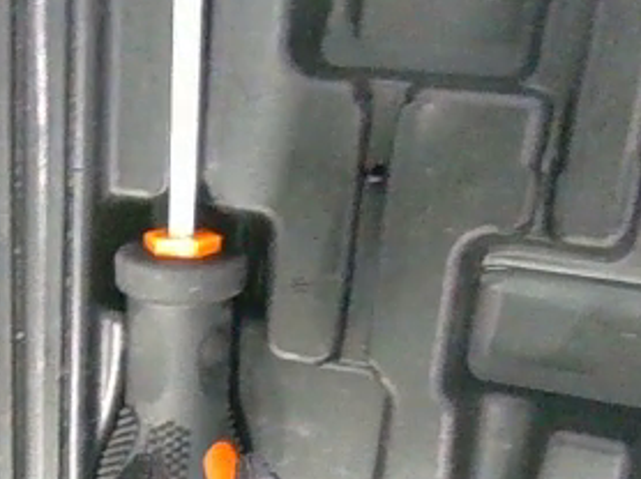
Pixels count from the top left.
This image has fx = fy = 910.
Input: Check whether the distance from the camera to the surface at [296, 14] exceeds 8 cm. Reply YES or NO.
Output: YES.
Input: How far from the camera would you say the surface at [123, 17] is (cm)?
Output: 16.8 cm.
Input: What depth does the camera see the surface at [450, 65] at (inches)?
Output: 6.5 in.
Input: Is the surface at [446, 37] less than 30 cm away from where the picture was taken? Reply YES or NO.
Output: YES.
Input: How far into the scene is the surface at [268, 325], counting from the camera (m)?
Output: 0.173 m.
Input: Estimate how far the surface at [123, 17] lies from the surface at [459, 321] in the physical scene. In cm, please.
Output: 8.2 cm.
